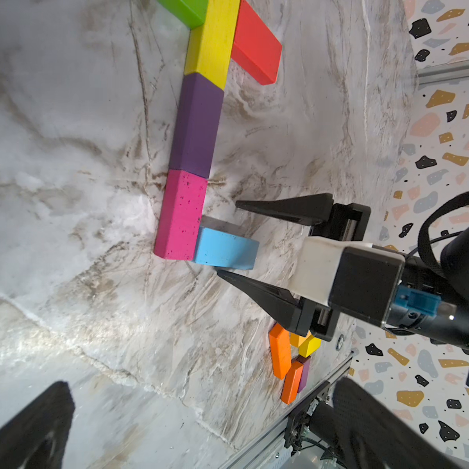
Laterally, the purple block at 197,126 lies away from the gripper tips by 0.004 m to the left.
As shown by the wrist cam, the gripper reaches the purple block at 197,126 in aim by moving up.
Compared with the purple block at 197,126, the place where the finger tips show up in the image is lower.
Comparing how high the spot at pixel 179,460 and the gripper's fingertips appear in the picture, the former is lower.
